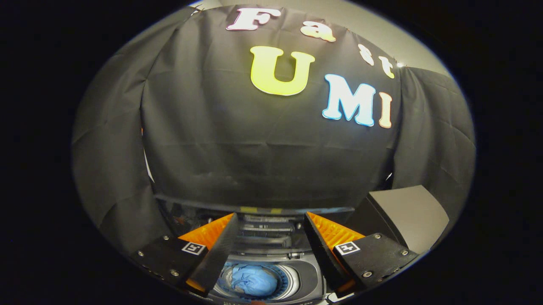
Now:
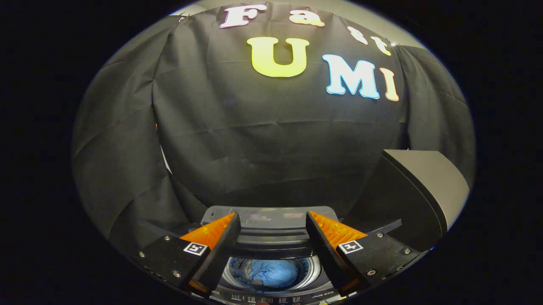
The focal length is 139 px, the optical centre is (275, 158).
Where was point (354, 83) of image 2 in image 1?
[351, 108]
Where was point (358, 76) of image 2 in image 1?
[357, 101]
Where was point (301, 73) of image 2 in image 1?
[300, 93]
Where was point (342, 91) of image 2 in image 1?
[338, 116]
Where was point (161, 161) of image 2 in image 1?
[145, 169]
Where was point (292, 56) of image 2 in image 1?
[293, 72]
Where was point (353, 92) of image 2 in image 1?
[348, 118]
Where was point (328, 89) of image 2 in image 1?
[324, 112]
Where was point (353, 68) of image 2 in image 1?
[353, 92]
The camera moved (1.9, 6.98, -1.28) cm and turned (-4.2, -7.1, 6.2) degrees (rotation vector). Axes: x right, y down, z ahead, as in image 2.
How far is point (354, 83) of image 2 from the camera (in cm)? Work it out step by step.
Match in image 1: (351, 108)
Lens distortion: too large to triangulate
Depth by eye ≈ 58.7 cm
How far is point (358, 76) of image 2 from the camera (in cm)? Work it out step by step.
Match in image 1: (357, 101)
Lens distortion: too large to triangulate
Depth by eye ≈ 56.3 cm
